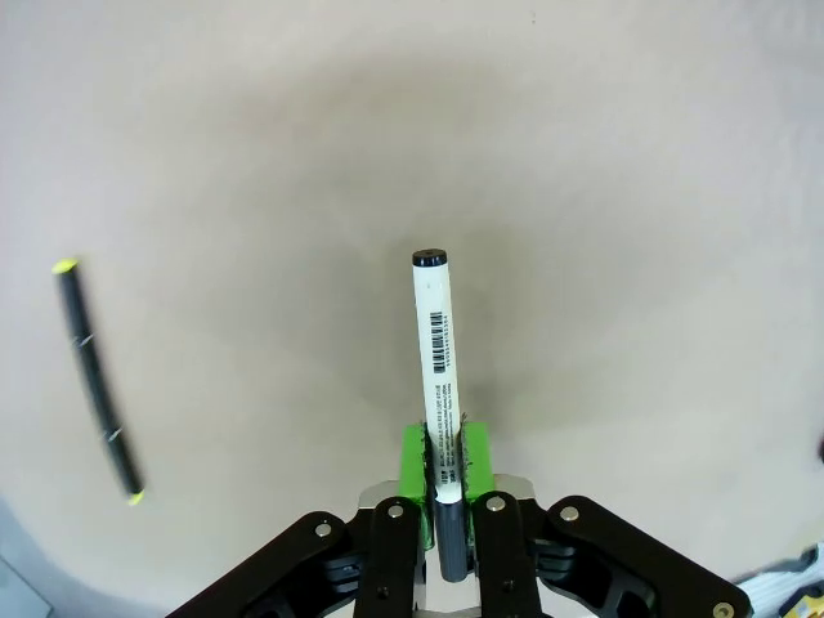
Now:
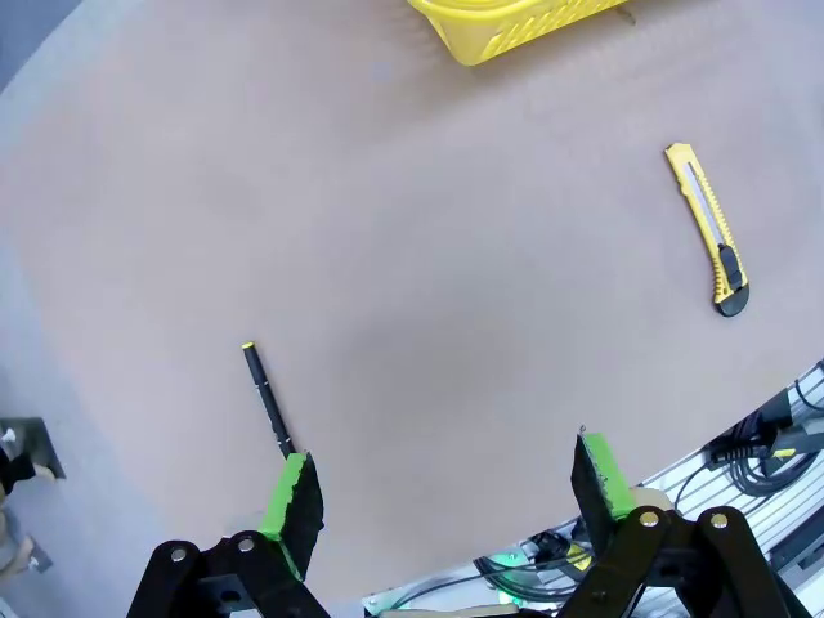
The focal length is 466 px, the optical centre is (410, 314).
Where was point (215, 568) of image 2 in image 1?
on the gripper
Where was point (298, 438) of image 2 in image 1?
[132, 436]
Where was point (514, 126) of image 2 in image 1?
[730, 39]
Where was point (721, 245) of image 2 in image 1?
out of view
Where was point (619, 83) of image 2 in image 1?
out of view
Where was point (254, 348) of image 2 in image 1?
[75, 272]
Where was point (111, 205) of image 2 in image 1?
out of view
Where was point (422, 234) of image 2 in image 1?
[473, 159]
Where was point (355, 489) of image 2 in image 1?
[210, 530]
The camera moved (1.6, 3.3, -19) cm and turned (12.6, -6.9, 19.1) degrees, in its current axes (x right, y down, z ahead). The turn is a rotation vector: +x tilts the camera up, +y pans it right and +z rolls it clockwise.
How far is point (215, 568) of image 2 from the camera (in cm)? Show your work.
Match in image 1: it moves with the camera, so can't triangulate
Depth by eye ≈ 8.9 cm
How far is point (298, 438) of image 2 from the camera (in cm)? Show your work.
Match in image 1: (132, 436)
Lens distortion: too large to triangulate
Depth by eye ≈ 37.3 cm
